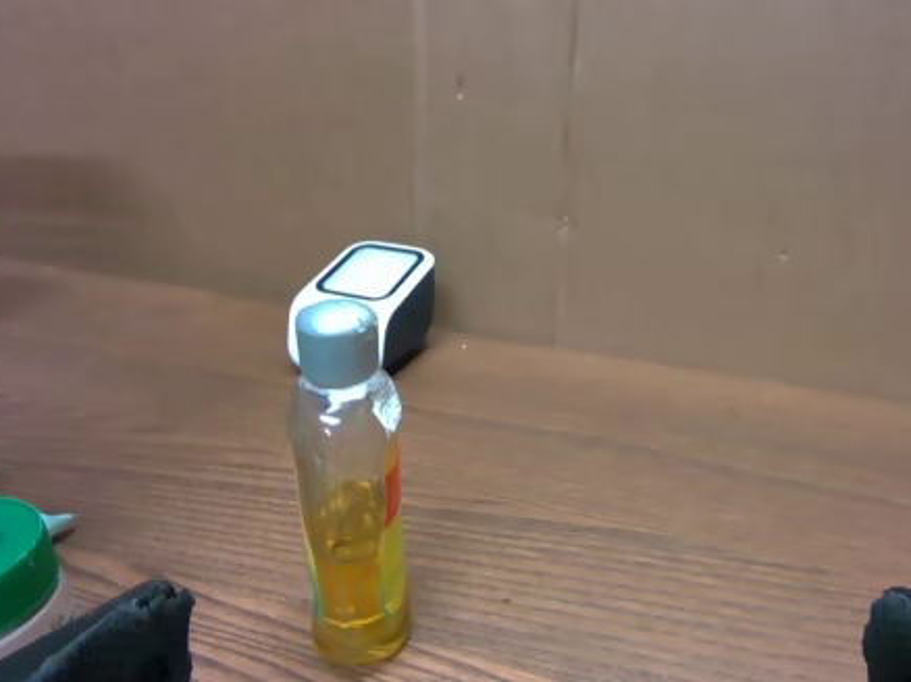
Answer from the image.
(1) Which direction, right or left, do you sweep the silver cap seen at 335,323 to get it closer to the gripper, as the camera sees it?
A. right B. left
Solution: A.
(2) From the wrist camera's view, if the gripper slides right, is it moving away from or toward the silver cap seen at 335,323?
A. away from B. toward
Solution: A.
